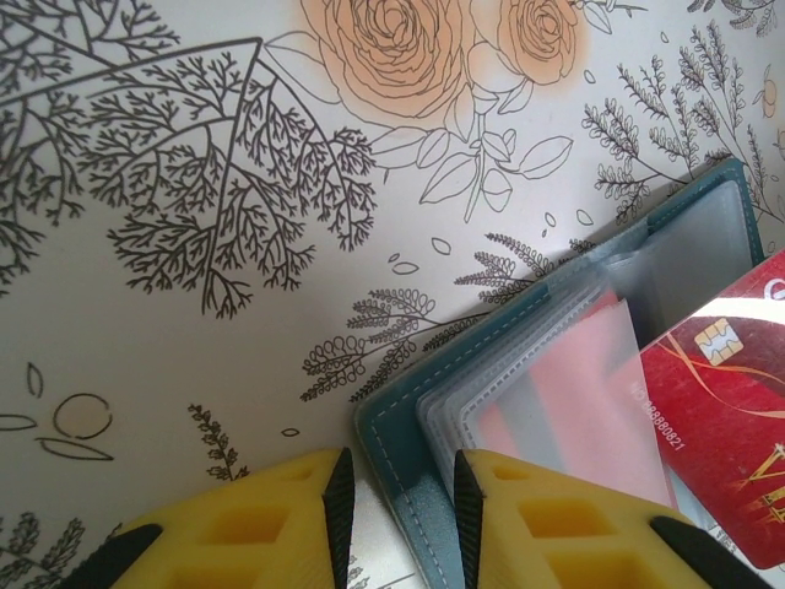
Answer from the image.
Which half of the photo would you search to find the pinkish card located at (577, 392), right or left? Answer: Right.
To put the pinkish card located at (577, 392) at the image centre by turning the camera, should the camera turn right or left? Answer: Right.
